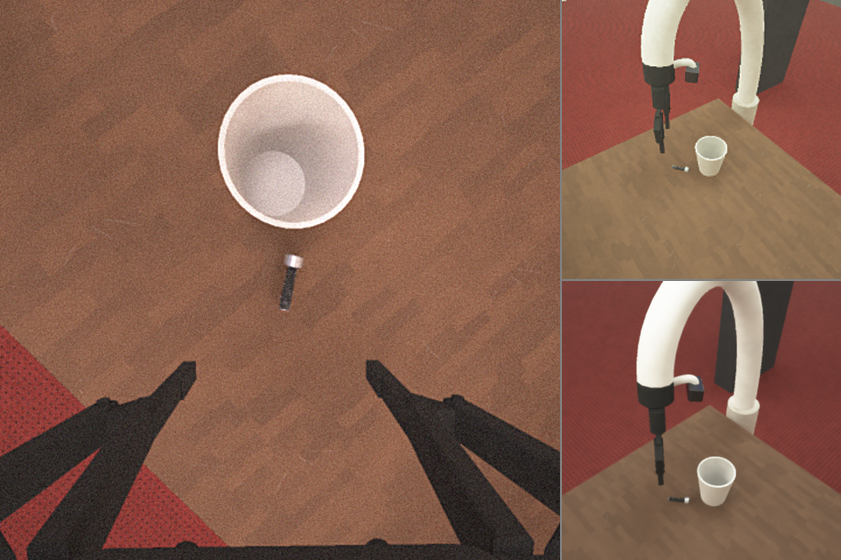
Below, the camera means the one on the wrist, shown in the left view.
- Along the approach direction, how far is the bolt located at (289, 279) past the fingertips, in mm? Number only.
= 89
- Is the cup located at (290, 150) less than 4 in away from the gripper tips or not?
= no
